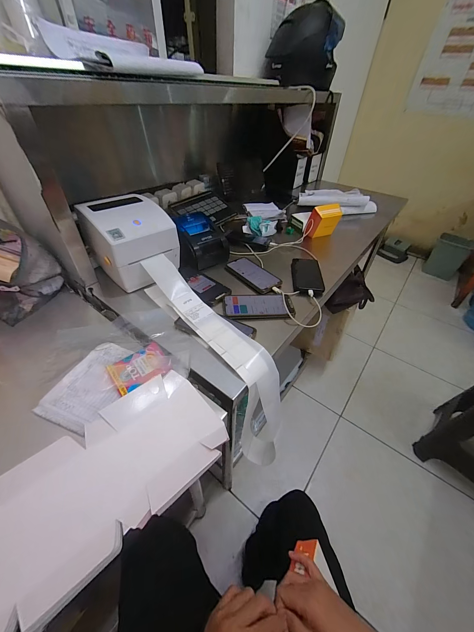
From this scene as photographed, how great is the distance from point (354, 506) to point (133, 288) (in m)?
1.141

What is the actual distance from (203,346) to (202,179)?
0.960 m

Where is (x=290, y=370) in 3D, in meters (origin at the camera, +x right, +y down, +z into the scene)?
(0.284, 0.289, 1.323)

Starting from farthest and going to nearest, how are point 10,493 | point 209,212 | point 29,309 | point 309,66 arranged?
point 309,66
point 209,212
point 29,309
point 10,493

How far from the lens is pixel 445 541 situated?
0.891 m

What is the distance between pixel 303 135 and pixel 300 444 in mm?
1476

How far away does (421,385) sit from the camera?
4.596 feet

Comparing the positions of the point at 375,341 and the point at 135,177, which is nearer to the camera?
the point at 135,177

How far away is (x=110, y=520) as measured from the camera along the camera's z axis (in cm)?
33.1

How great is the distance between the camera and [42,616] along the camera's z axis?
0.254 m

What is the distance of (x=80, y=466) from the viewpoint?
36.4 cm

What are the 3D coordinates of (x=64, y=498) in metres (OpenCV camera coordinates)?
(-0.235, 0.248, 0.338)

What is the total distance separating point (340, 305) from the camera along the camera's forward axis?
108.0 centimetres

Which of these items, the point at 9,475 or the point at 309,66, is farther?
the point at 309,66

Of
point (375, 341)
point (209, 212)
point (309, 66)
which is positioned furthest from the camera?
point (375, 341)

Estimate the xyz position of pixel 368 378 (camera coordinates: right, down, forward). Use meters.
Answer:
(0.784, 0.373, 1.484)

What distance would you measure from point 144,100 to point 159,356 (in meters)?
1.153

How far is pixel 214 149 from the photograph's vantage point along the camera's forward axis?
120.6 cm

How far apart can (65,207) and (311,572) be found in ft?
2.598

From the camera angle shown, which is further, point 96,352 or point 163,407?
point 96,352

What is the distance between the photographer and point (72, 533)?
0.318 metres

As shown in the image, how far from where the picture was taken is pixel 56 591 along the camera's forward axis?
277mm

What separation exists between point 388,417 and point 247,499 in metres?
0.841
